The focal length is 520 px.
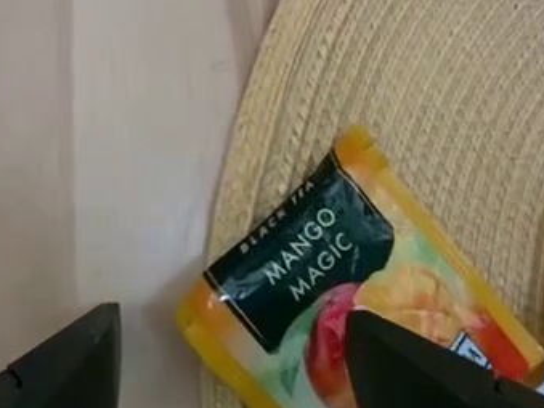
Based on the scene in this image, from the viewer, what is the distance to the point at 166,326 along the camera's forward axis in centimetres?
10.9

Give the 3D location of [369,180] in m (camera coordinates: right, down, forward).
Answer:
(0.022, -0.005, 0.127)

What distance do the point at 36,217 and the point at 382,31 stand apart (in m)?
0.096

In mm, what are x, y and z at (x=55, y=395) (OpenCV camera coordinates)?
(-28, 25, 63)

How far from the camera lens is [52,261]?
0.101 meters

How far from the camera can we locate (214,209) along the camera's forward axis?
117 mm

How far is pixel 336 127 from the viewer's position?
0.424 ft

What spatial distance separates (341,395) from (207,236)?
45 millimetres

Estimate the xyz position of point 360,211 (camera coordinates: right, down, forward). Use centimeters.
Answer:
(2.0, 0.2, 12.5)

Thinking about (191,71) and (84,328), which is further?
(191,71)

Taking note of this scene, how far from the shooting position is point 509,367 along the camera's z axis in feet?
0.436

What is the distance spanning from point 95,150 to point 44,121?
0.039ft

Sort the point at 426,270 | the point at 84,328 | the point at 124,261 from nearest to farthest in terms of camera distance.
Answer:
the point at 84,328 < the point at 124,261 < the point at 426,270

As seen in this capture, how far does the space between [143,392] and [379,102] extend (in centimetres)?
8.9

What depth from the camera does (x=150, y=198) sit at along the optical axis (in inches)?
4.37

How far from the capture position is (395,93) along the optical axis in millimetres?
138

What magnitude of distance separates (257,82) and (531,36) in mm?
83

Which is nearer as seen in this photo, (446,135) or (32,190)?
(32,190)

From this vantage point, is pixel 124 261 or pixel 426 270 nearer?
pixel 124 261

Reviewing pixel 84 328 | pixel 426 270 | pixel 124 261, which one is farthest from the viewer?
pixel 426 270

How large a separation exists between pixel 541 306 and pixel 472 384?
3.34 inches

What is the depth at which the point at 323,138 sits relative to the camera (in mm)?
128

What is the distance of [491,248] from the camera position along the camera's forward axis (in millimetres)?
144
